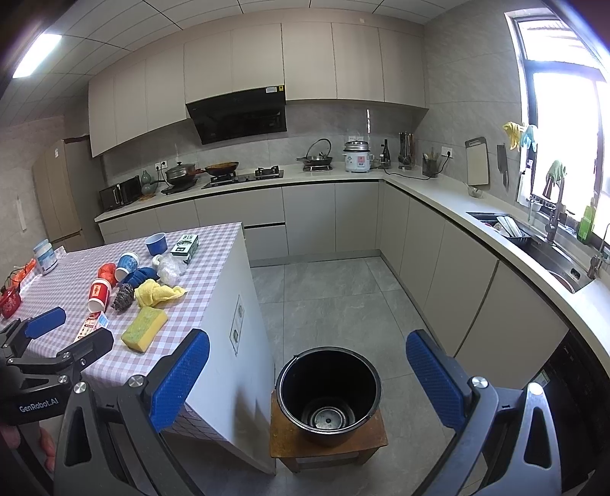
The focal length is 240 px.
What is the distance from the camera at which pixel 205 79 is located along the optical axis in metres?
1.37

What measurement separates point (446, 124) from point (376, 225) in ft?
3.72

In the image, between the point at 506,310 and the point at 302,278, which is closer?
the point at 506,310

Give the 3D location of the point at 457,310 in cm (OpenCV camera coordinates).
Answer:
(77.0, 24.1, 101.1)

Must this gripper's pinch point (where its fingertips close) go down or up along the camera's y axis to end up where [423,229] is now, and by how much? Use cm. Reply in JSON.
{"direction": "up", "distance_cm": 24.4}

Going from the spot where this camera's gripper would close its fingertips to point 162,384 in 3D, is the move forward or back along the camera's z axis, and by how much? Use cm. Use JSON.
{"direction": "back", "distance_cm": 5.9}

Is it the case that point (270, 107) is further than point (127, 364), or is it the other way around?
point (270, 107)

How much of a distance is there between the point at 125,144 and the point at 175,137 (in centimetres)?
63.7

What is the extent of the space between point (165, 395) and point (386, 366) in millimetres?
1333

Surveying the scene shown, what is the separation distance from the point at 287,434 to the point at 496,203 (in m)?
1.64

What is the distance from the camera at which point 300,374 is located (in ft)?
1.83

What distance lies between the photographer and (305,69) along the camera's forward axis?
56.00 inches

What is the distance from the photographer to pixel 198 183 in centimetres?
198.8

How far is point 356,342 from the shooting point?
4.472 feet

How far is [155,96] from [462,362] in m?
2.98

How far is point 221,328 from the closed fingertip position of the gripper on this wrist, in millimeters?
447

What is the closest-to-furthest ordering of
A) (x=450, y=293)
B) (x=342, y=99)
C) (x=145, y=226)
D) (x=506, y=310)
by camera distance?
(x=506, y=310)
(x=450, y=293)
(x=342, y=99)
(x=145, y=226)

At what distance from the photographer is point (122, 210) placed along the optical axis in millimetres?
1698

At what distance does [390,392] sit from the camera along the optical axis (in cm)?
103.9

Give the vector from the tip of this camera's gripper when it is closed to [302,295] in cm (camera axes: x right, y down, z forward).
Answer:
(-4.3, 20.7, 166.3)

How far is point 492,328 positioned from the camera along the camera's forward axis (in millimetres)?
734

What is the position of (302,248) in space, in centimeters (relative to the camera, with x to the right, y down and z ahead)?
(-4.8, -12.9, 209.2)

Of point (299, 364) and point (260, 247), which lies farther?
point (260, 247)

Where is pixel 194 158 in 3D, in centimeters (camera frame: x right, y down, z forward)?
(-116.2, -107.5, 202.8)

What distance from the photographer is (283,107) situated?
66.58 inches

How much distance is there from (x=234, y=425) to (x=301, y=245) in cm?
171.7

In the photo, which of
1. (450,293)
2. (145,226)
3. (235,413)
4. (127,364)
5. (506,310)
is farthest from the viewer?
(145,226)
